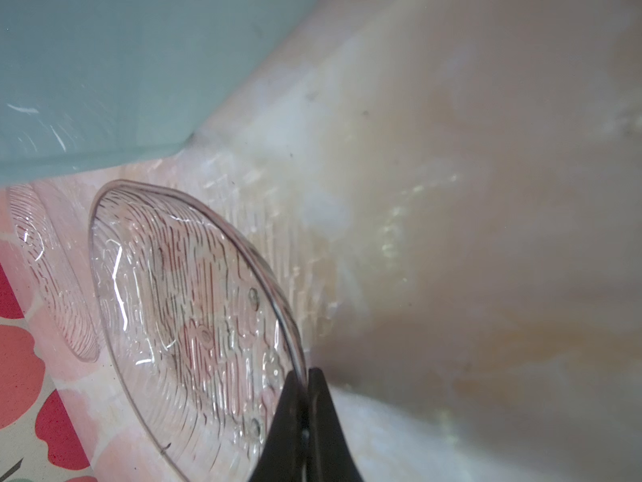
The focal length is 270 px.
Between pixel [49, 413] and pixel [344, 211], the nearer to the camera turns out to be pixel [344, 211].
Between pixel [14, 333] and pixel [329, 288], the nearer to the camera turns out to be pixel [329, 288].
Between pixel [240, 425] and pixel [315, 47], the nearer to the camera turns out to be pixel [315, 47].
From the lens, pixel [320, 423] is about 0.07 m away.
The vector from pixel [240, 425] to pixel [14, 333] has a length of 0.73 m.
